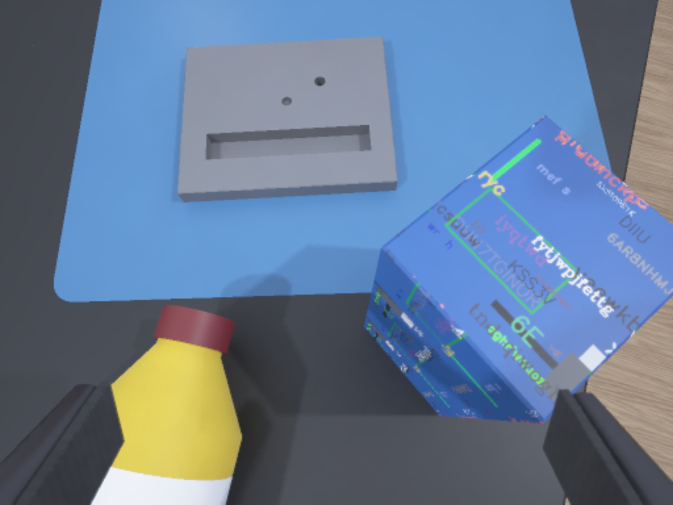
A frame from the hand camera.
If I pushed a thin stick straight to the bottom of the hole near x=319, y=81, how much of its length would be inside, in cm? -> 0.6 centimetres
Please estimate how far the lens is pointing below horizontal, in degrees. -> 71°
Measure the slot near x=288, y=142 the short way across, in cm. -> 1.5 centimetres
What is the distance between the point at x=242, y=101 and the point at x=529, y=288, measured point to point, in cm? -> 19.4 centimetres
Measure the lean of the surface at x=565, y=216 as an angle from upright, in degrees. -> 90°
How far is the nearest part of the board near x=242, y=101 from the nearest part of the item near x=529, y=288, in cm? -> 4.4 centimetres
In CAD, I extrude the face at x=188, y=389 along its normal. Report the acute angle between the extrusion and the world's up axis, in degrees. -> 42°
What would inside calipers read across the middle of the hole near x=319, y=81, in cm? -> 0.6 centimetres
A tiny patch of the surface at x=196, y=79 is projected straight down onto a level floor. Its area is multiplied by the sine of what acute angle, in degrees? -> 90°
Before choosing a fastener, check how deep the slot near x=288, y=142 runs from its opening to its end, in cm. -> 0.9 centimetres
